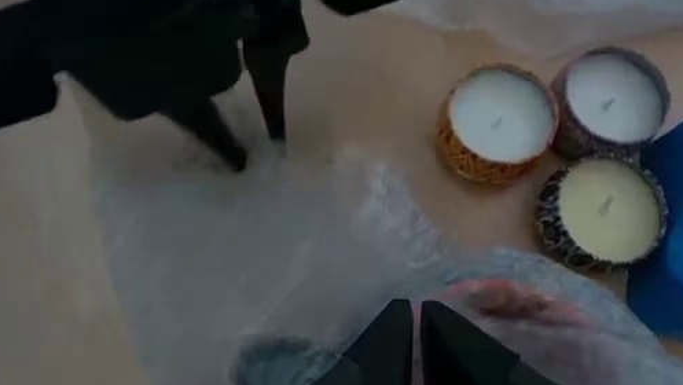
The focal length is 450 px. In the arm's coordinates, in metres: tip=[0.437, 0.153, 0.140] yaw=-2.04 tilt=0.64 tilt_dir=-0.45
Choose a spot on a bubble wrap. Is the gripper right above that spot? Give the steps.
Bubble wrap: at (341, 255)
Where the gripper would land: (394, 347)
Gap right in the picture ~ -0.030 m
Gap up in the picture ~ 0.050 m
Picture right, in the arm's axes = (cos(yaw), sin(yaw)) = (cos(-2.04), sin(-2.04)) = (-0.452, -0.892)
Picture up, in the arm's axes = (-sin(yaw), cos(yaw)) = (0.892, -0.452)
Move = gap right * picture right + gap up * picture up = -0.030 * (-0.452, -0.892) + 0.050 * (0.892, -0.452) = (0.058, 0.004) m
New position = tip + move = (0.437, 0.153) + (0.058, 0.004) = (0.495, 0.157) m
Distance to move = sqrt(0.058**2 + 0.004**2) = 0.058 m
Lined up (within 0.02 m)? 0.058 >= 0.02, so no
